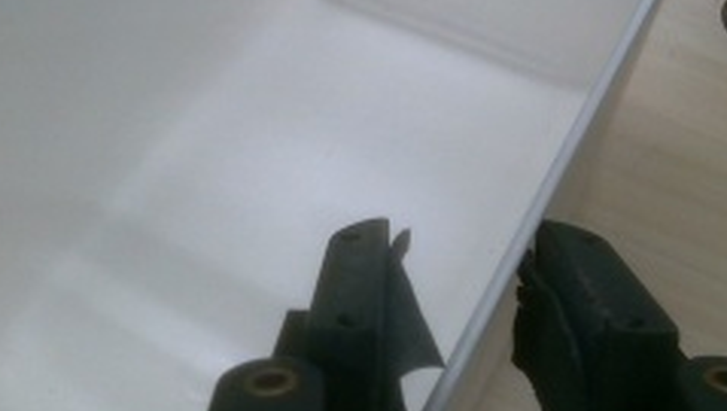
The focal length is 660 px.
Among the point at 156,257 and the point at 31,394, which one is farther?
the point at 156,257

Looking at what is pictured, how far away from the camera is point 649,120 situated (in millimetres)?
283

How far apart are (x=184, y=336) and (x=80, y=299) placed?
44 mm

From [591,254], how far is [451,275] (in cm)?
16.3

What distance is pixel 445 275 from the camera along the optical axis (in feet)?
0.817

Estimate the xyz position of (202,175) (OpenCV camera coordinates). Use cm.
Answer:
(-6.6, -1.2, 27.8)

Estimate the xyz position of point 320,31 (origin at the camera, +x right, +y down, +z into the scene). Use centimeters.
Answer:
(-1.9, -8.1, 31.6)

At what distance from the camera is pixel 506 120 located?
28.5 centimetres

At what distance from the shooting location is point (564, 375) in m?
0.080

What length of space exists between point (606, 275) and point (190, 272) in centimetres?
20.0

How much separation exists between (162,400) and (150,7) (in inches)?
6.27

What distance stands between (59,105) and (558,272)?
0.760 feet

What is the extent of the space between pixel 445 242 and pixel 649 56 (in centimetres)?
13.8

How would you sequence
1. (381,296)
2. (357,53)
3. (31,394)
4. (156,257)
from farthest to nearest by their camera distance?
(357,53) > (156,257) > (31,394) > (381,296)

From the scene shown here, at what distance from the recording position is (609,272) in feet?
0.272

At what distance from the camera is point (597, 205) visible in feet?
0.863

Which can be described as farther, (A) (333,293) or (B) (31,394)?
(B) (31,394)

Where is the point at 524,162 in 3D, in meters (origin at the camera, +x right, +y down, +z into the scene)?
(0.067, -0.018, 0.273)

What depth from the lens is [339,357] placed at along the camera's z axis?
0.075 m

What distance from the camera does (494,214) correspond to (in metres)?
0.261

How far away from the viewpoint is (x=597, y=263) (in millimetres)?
85

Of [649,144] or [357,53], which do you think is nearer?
[649,144]

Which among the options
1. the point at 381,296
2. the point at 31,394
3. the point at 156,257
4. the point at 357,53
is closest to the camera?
the point at 381,296
